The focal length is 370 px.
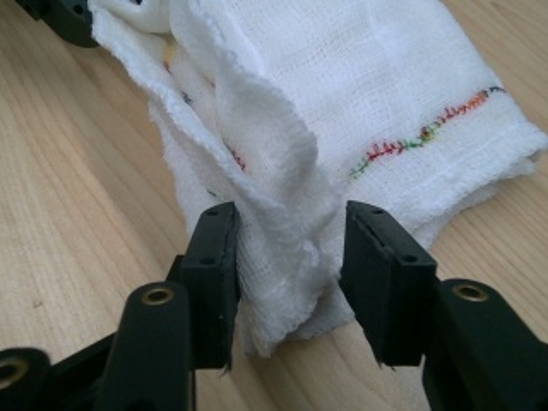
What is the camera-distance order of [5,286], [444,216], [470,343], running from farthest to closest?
[444,216], [5,286], [470,343]

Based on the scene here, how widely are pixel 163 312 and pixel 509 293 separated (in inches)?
4.79

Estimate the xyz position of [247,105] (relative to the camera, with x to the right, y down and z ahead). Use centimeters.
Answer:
(-0.7, -2.4, 9.1)

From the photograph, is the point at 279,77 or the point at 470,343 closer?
the point at 470,343

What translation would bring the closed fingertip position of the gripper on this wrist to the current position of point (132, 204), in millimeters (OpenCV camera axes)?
(-54, -7, 16)

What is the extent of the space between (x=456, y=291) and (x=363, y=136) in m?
0.064

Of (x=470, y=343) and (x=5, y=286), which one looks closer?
(x=470, y=343)

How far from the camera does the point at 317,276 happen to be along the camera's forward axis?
0.291 ft

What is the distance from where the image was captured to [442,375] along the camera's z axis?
6.6cm

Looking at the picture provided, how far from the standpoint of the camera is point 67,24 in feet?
0.437

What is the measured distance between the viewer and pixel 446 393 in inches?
2.55

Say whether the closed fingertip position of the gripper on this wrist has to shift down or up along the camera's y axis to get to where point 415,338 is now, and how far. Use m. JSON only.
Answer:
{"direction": "down", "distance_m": 0.019}

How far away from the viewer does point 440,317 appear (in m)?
0.065

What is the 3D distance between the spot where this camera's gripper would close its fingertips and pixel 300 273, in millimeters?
27

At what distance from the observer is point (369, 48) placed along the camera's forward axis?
0.416 ft

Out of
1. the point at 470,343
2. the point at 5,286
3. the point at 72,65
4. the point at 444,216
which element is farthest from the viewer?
the point at 72,65

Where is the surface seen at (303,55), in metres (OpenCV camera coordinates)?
(0.010, -0.050, 0.125)

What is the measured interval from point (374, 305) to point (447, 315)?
0.017 meters

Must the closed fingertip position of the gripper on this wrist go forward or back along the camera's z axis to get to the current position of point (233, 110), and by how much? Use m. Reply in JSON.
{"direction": "back", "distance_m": 0.019}

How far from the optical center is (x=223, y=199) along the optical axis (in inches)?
3.87

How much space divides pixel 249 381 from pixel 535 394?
0.077 metres

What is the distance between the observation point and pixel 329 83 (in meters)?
0.123

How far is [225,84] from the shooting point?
92 mm

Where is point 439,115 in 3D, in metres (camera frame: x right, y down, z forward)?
(0.059, -0.032, 0.134)

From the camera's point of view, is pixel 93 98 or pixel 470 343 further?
pixel 93 98

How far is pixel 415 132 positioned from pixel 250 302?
80 mm
